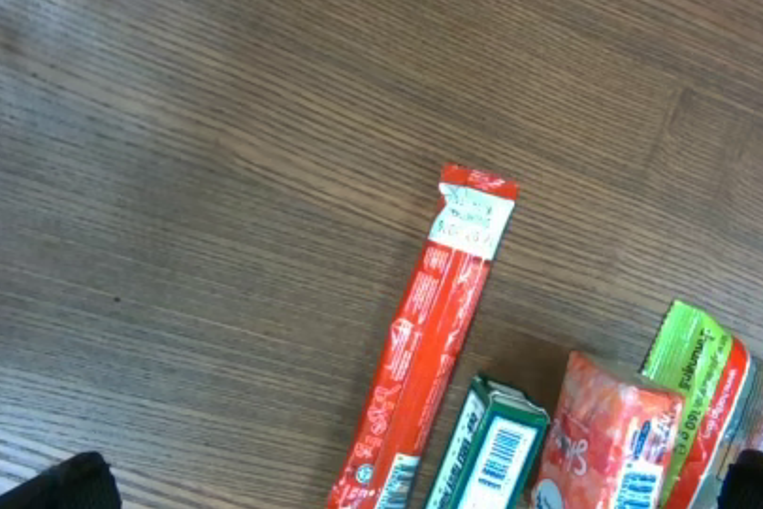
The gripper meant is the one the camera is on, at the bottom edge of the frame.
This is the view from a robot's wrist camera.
How far do I need to slide sideways to line up with the green box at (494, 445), in mm? Use signs: + is left.
-27
Along the tool's pointing axis, how far past the tip is the green box, in mm?
101
fingertips—the red stick pack distance, in mm?
143
